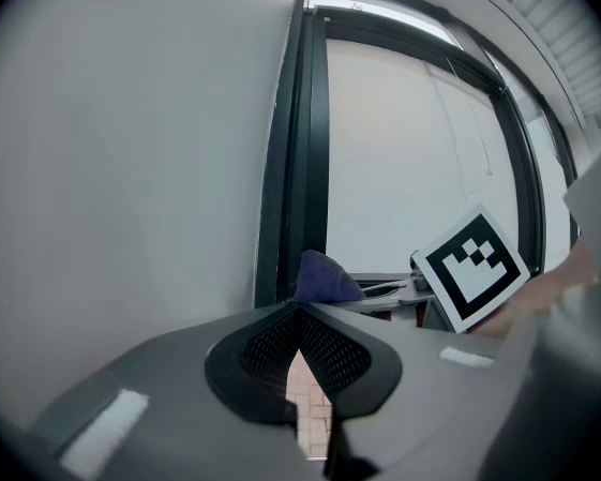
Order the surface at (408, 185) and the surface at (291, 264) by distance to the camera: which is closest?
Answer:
The surface at (291, 264).
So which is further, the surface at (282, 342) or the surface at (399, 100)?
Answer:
The surface at (399, 100).
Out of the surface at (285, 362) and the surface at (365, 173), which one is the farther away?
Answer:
The surface at (365, 173).
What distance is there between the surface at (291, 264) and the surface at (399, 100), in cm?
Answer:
50.2 cm.
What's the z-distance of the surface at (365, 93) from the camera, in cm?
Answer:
30.9 cm.
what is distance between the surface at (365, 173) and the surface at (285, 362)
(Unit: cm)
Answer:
35.2 cm.
